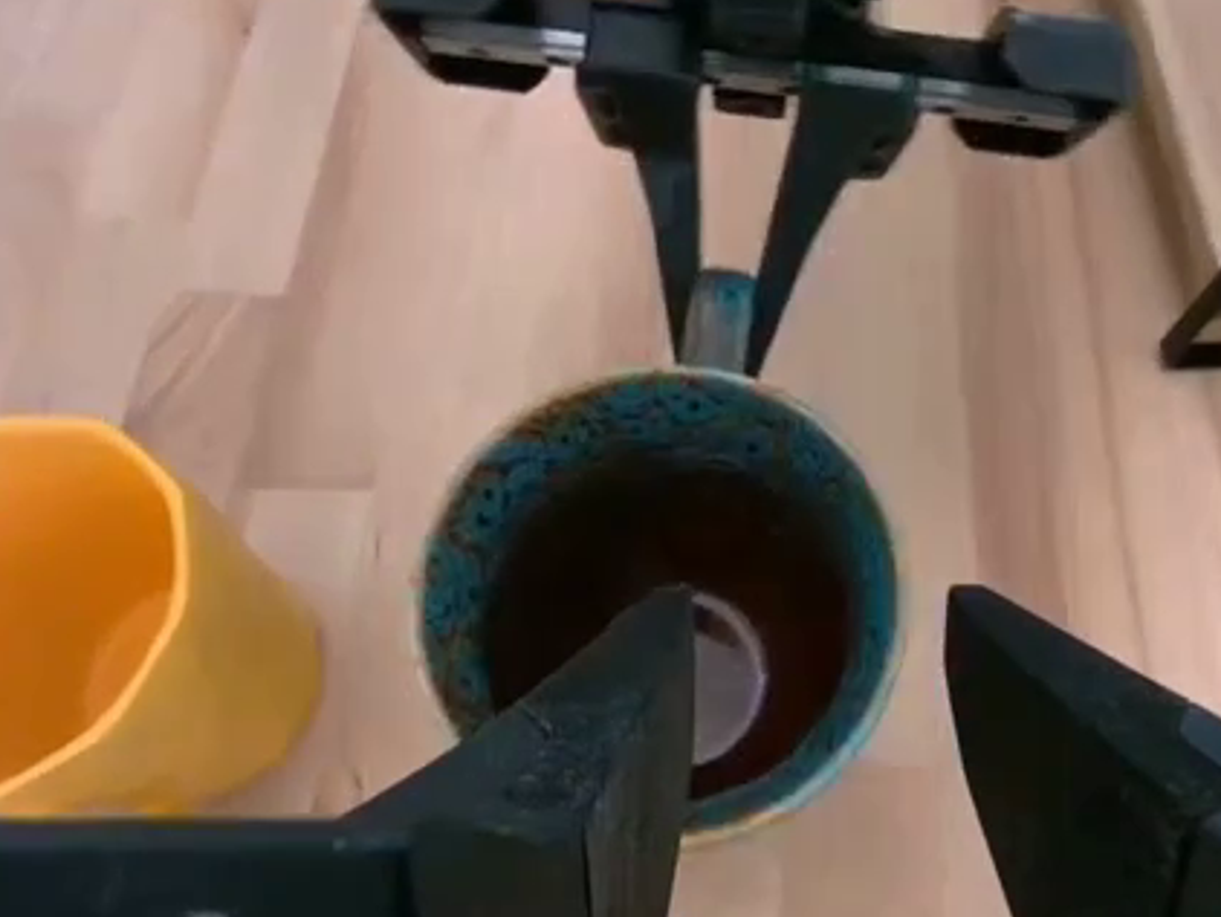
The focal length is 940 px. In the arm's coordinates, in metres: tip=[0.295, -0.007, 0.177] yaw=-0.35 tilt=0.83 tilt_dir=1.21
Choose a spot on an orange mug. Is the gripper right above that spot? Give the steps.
Orange mug: pixel (70, 643)
Spot straight below the gripper: (772, 808)
Error right in the picture ≈ -0.206 m
Error up in the picture ≈ 0.041 m
Picture right, in the arm's axes = (cos(yaw), sin(yaw)) = (cos(-0.35), sin(-0.35)) = (0.939, -0.343)
Picture up, in the arm's axes = (-sin(yaw), cos(yaw)) = (0.343, 0.939)
Move = error right * picture right + error up * picture up = -0.206 * (0.939, -0.343) + 0.041 * (0.343, 0.939) = (-0.179, 0.109) m
New position = tip + move = (0.295, -0.007) + (-0.179, 0.109) = (0.116, 0.102) m
Distance to move = sqrt((-0.179)^2 + 0.109^2) = 0.210 m
Lined up (within 0.02 m)? 0.210 >= 0.02, so no
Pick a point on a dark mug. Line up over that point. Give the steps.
Dark mug: pixel (669, 481)
Spot straight below the gripper: (772, 808)
Error right in the picture ≈ -0.029 m
Error up in the picture ≈ 0.070 m
Picture right, in the arm's axes = (cos(yaw), sin(yaw)) = (cos(-0.35), sin(-0.35)) = (0.939, -0.343)
Picture up, in the arm's axes = (-sin(yaw), cos(yaw)) = (0.343, 0.939)
Move = error right * picture right + error up * picture up = -0.029 * (0.939, -0.343) + 0.070 * (0.343, 0.939) = (-0.003, 0.076) m
New position = tip + move = (0.295, -0.007) + (-0.003, 0.076) = (0.292, 0.069) m
Distance to move = sqrt((-0.003)^2 + 0.076^2) = 0.076 m
Lined up to begin with (within 0.02 m)? 0.076 >= 0.02, so no
